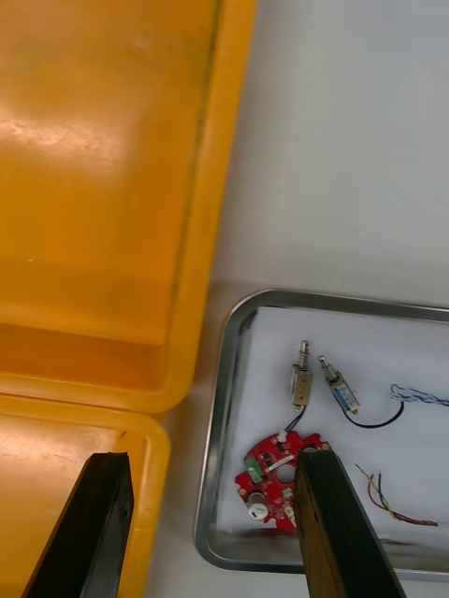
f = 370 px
Between the surface at [279, 369] and the surface at [165, 77], the one that comes first in depth is the surface at [165, 77].
Between the surface at [270, 516] and the surface at [342, 121], the one that comes first in depth is the surface at [342, 121].
Between the surface at [299, 73] and the surface at [47, 486], the one that comes first in depth is the surface at [299, 73].
The direct distance between the surface at [342, 121] and the surface at [270, 516] works out to 13 inches.
The surface at [434, 528] sits 14 inches from the camera.
The surface at [279, 369] and the surface at [47, 486] sit about 9 inches from each other.
distance from the surface at [165, 77] to the surface at [299, 73] is roughly 4 inches
